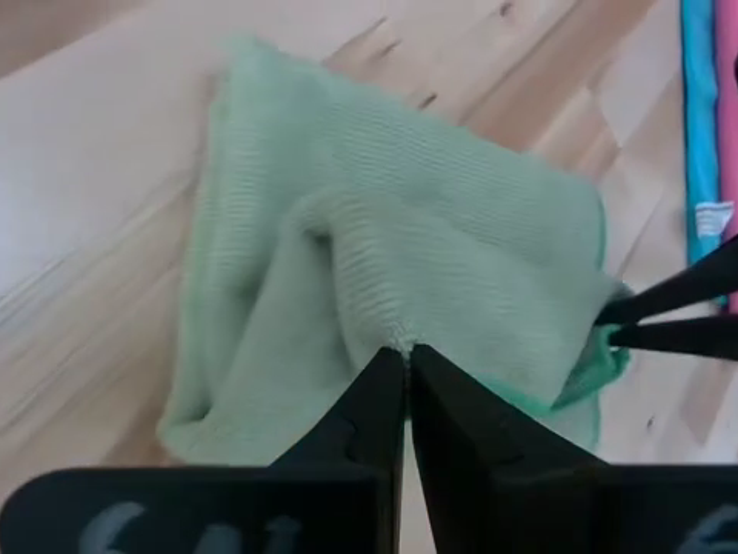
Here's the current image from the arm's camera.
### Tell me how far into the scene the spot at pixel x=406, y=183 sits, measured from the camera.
195 mm.

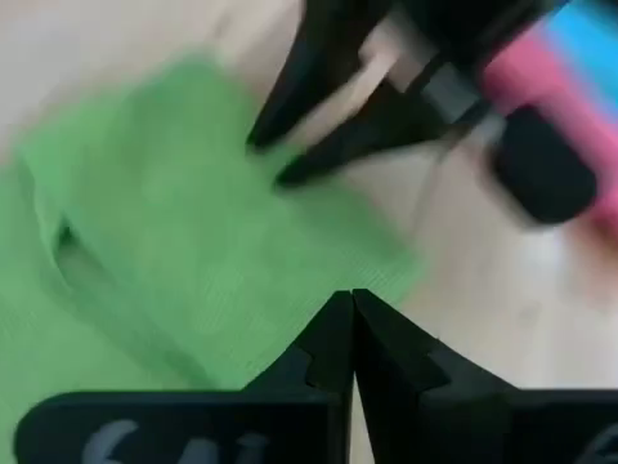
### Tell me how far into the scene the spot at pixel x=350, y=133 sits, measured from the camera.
171 mm.

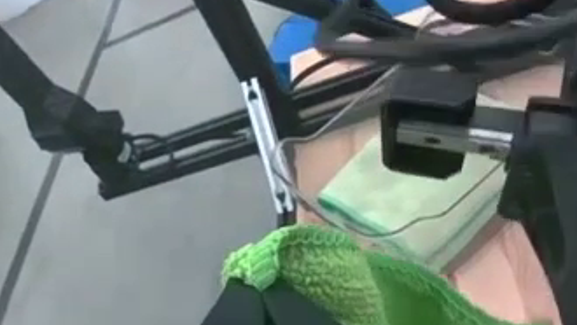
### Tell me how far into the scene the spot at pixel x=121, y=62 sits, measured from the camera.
2885 mm.

